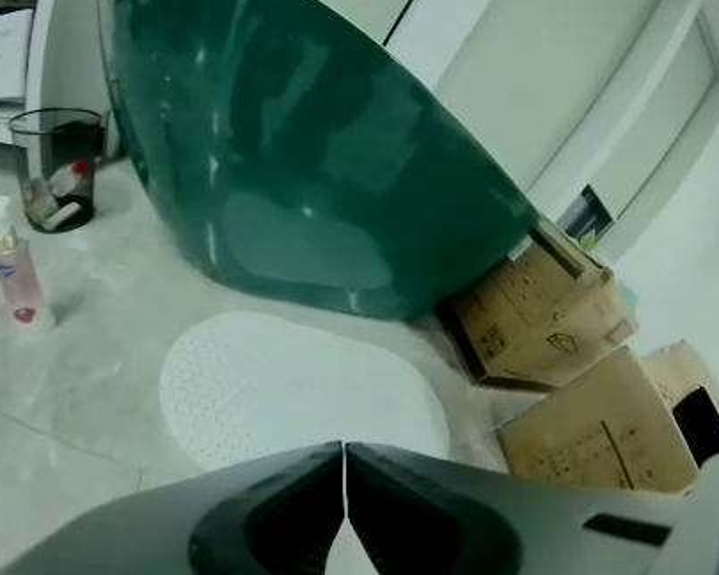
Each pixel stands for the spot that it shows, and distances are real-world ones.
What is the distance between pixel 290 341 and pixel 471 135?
1.870ft

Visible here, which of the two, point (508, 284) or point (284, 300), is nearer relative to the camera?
point (284, 300)

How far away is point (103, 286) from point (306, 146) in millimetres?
518

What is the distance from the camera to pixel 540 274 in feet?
2.507

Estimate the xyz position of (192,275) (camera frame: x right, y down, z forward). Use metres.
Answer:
(-0.415, -0.033, 0.599)

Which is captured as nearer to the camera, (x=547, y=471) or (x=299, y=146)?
(x=299, y=146)

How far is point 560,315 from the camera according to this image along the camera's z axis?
26.81 inches

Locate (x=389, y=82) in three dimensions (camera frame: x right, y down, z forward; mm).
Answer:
(47, -298, 340)

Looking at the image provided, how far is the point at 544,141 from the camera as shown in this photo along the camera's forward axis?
1.198 metres

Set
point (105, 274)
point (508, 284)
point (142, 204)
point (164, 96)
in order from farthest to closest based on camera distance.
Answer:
point (508, 284) > point (142, 204) > point (105, 274) > point (164, 96)

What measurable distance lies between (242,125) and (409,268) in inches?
19.09

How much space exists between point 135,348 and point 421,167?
0.627 metres

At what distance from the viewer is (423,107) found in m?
0.376

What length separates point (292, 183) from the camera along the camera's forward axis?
17.43 inches

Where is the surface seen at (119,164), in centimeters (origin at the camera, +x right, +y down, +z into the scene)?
(-90.1, -49.0, 76.0)

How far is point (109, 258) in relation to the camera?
0.493 meters

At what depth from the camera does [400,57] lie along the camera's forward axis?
0.832 m

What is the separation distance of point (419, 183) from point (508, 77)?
1.096 metres

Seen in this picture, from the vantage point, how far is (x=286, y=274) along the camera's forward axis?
61.3 centimetres

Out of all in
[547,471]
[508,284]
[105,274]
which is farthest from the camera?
[508,284]

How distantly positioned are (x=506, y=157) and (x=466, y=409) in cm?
124.3

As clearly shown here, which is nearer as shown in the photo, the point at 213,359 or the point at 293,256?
the point at 213,359

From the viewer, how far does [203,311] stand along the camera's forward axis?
21.50 inches
